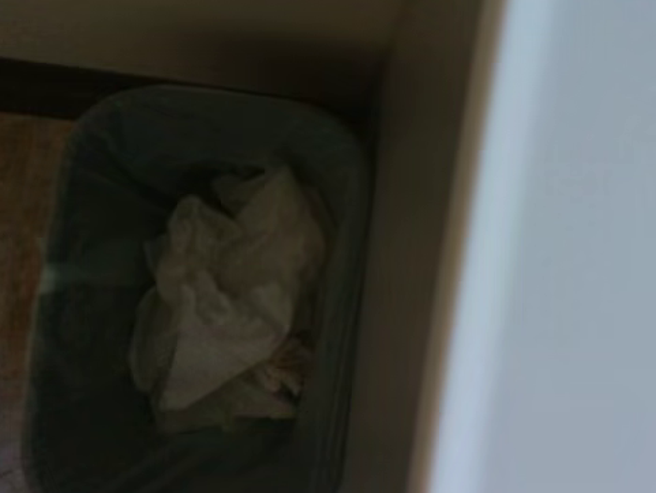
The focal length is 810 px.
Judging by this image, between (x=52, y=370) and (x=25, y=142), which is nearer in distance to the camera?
(x=52, y=370)

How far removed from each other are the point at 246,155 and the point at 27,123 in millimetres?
437

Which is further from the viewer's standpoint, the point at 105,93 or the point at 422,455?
the point at 105,93

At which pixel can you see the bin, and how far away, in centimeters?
(81, 463), 72.5 centimeters

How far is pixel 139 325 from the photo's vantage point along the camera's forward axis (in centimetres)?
89.2

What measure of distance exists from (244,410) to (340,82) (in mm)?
357

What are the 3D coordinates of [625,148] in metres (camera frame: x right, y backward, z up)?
(0.087, -0.236, 0.029)

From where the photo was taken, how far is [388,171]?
23.01 inches

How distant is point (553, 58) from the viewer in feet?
0.775

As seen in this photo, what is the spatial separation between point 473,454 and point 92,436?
59.0 centimetres

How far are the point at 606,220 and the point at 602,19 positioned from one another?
0.194 feet

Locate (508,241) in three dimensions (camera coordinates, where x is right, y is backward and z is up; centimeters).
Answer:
(5.3, -23.7, 0.2)

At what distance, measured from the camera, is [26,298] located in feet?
3.506

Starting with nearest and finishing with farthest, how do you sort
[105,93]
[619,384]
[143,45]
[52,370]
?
[619,384]
[52,370]
[143,45]
[105,93]

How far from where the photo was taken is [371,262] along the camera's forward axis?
24.61 inches

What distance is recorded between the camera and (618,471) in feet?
0.765

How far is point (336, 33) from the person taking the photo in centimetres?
70.0

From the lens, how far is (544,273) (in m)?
0.236

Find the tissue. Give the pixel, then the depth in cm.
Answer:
(231, 295), 84.2 cm
